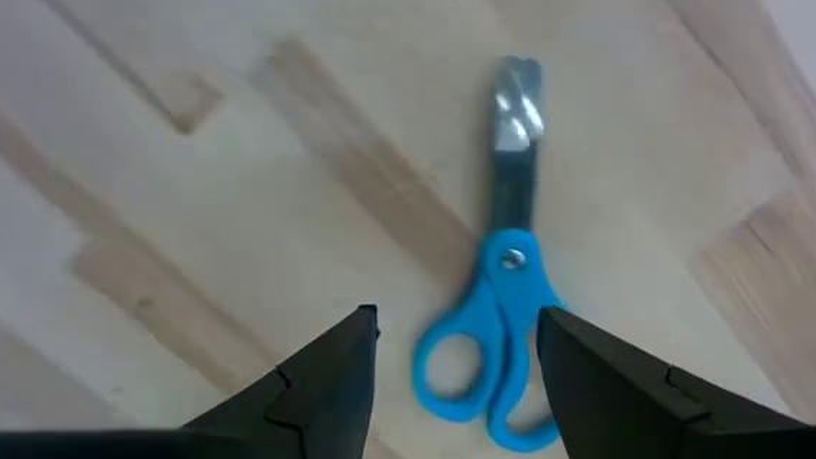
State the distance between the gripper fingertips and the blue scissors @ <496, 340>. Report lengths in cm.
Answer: 4.2 cm from the fingertips.
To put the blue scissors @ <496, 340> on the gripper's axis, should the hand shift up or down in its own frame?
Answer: It's down.
